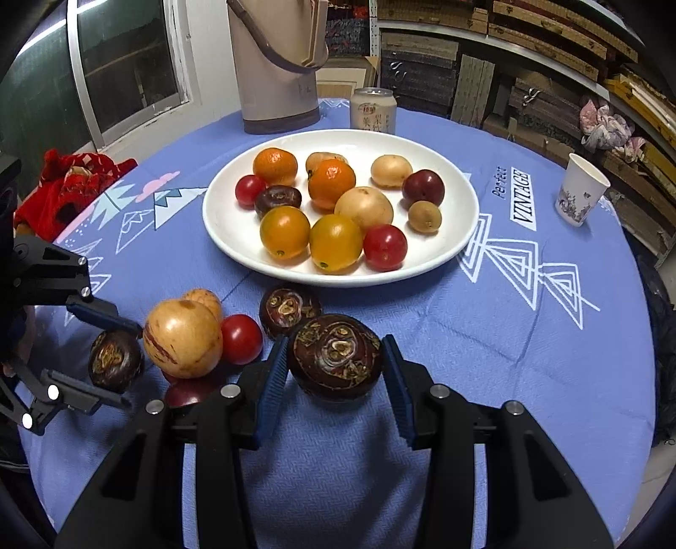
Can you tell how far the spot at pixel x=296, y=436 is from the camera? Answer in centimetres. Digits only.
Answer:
12.5
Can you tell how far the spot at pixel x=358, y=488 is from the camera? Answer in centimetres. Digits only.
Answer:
10.4
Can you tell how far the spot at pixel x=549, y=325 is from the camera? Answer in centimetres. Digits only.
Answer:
15.5
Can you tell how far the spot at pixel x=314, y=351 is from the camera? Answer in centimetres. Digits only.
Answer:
10.5
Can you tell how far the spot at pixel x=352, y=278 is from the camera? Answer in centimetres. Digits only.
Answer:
14.7
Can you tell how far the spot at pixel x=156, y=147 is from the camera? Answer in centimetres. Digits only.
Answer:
97.7
